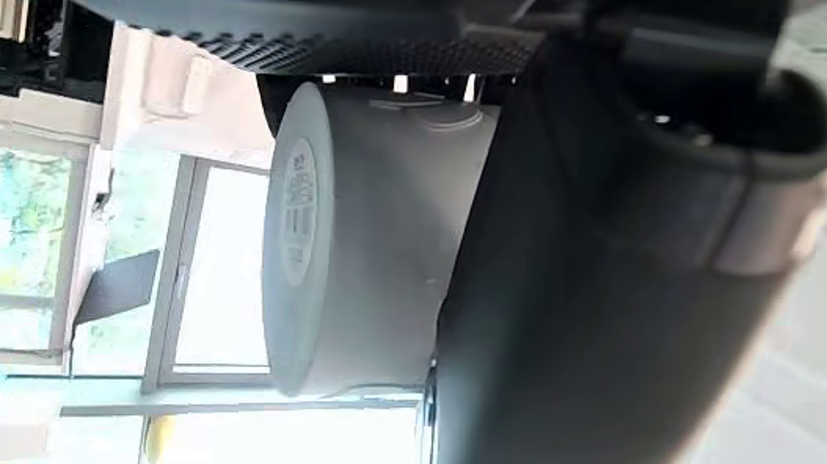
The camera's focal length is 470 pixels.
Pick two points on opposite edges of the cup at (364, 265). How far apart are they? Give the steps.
Physical size ~ 5.4 cm
Edge pixels: (345, 393), (391, 92)
Size in pixels = sqrt((391 - 345)**2 + (393 - 92)**2) = 304 px
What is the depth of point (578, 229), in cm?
4.3
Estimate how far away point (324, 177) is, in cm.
8.0
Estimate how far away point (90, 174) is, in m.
1.324
